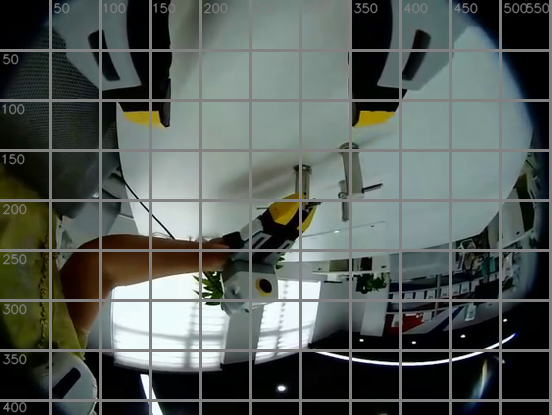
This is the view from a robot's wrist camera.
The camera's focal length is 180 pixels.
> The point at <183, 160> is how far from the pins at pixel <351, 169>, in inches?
9.5
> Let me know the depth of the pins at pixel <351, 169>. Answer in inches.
7.0
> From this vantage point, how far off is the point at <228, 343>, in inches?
89.1
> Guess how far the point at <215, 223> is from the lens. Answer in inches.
23.8
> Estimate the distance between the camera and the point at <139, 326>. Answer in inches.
61.8
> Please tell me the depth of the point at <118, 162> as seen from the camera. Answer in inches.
11.4
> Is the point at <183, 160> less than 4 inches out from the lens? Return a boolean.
False
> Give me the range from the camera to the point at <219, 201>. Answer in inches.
16.1
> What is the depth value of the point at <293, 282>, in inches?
138.8
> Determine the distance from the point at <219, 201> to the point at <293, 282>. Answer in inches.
141.6
